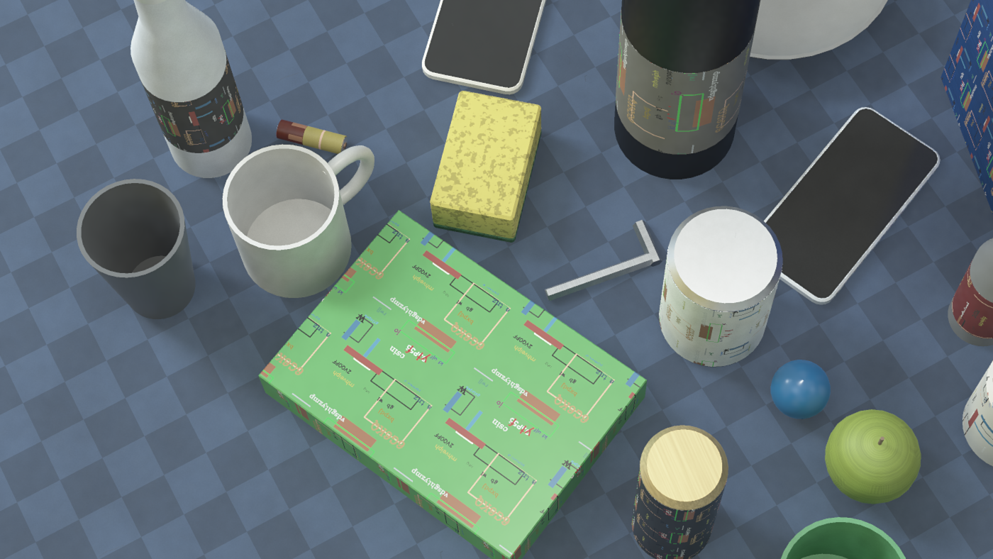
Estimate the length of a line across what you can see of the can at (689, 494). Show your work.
Real span ≈ 5.2 cm
Edge pixels: (636, 487), (720, 499)
Span in pixels = √((720 - 636)² + (499 - 487)²) = 85 px
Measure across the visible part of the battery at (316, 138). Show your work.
Real span ≈ 5.2 cm
Edge pixels: (277, 128), (346, 146)
Span in pixels = √((346 - 277)² + (146 - 128)²) = 71 px
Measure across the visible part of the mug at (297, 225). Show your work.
Real span ≈ 10.9 cm
Edge pixels: (297, 297), (298, 146)
Span in pixels = √((298 - 297)² + (297 - 146)²) = 151 px
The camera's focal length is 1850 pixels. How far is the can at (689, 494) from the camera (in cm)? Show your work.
Distance from the camera = focal length · real span / span in pixels = 1850 · 5.2 / 85 = 113.2 cm
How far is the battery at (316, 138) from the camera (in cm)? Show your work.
Distance from the camera = focal length · real span / span in pixels = 1850 · 5.2 / 71 = 135.5 cm
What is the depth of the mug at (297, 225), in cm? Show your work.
Distance from the camera = focal length · real span / span in pixels = 1850 · 10.9 / 151 = 133.5 cm
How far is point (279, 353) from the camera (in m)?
1.251
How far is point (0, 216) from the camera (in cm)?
133.7
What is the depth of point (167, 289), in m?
1.250
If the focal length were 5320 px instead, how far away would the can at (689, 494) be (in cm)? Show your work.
Distance from the camera = focal length · real span / span in pixels = 5320 · 5.2 / 85 = 325.5 cm
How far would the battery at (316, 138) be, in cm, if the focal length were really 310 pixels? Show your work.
Distance from the camera = focal length · real span / span in pixels = 310 · 5.2 / 71 = 22.7 cm
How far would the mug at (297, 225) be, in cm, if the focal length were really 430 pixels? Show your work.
Distance from the camera = focal length · real span / span in pixels = 430 · 10.9 / 151 = 31.0 cm
